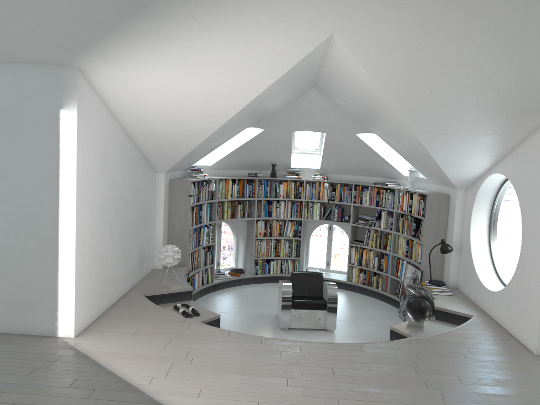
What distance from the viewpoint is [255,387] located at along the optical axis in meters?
3.82

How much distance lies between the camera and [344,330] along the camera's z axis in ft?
22.6

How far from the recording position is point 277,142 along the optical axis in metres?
8.30

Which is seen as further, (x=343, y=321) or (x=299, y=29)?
(x=343, y=321)

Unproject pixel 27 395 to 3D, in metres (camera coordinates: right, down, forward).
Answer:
(-1.83, 1.56, 3.53)

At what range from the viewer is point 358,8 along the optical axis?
3.35 metres

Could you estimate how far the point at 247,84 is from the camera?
14.6 feet

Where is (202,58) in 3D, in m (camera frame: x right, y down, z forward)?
(-0.59, -1.13, 4.09)

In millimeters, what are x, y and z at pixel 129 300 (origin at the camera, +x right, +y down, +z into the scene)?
(-1706, 1369, 5696)

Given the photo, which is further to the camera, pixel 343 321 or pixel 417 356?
pixel 343 321

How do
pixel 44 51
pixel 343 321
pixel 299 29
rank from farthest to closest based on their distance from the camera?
pixel 343 321 > pixel 44 51 > pixel 299 29

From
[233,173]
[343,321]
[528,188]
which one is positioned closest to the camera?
[528,188]

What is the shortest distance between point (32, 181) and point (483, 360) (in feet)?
15.3

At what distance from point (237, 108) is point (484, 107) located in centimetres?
246

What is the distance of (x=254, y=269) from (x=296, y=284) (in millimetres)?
1890

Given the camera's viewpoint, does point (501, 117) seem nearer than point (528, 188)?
Yes

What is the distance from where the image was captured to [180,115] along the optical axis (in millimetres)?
5172

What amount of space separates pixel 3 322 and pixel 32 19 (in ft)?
9.50

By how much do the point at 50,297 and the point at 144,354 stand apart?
3.63 feet

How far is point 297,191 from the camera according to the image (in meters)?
9.00

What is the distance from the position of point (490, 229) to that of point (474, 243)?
0.30 meters

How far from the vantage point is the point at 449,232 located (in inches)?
278

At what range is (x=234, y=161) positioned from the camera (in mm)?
8523
